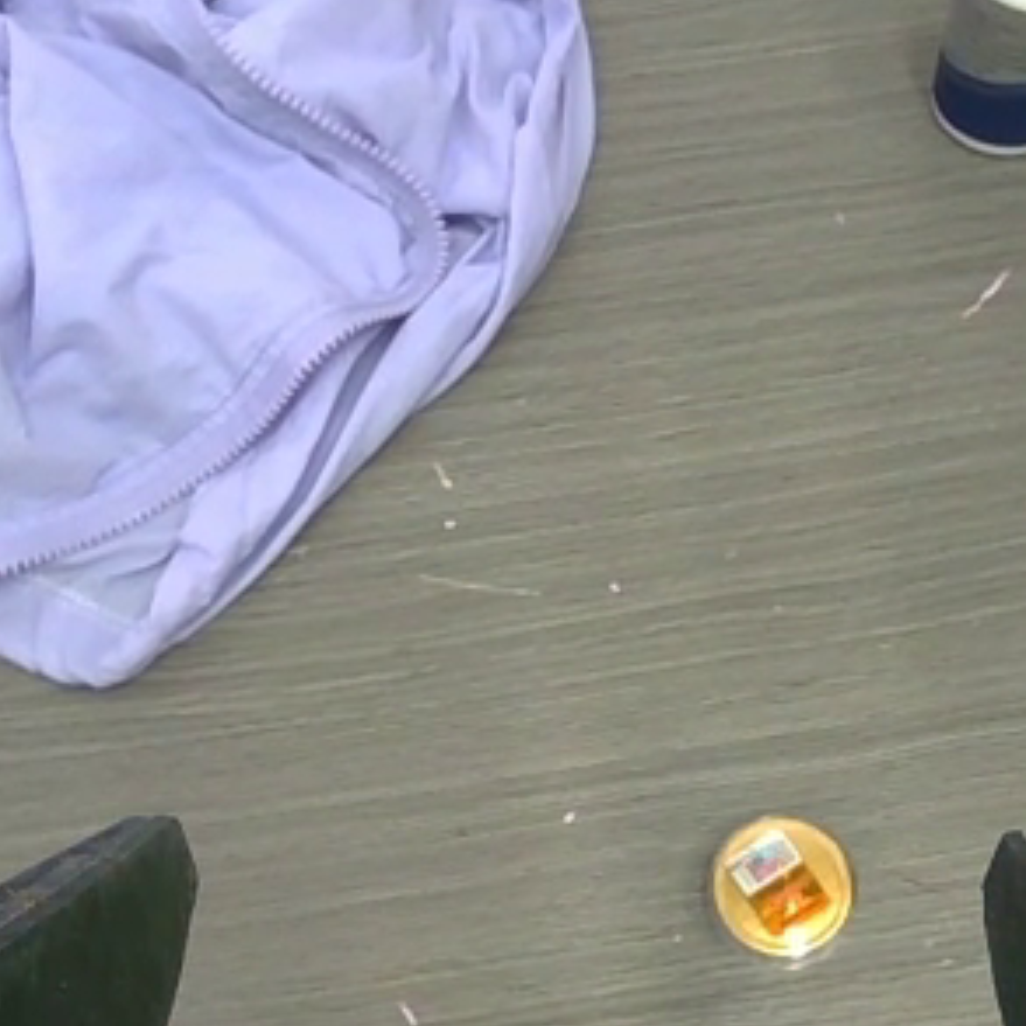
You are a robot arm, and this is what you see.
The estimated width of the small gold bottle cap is 3.7 cm.
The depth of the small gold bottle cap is 36.2 cm.
